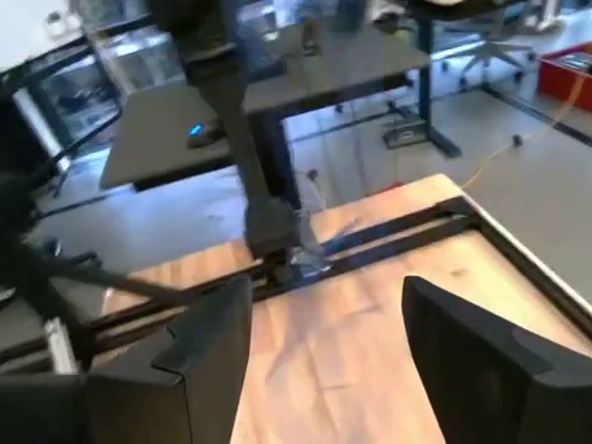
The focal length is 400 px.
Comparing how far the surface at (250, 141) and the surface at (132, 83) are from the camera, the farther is the surface at (132, 83).
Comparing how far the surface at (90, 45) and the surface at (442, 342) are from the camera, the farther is the surface at (90, 45).
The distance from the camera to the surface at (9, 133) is 2.49 metres.
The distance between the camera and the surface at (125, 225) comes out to 2.41 metres.
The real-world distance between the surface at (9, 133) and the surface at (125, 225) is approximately 0.98 metres.
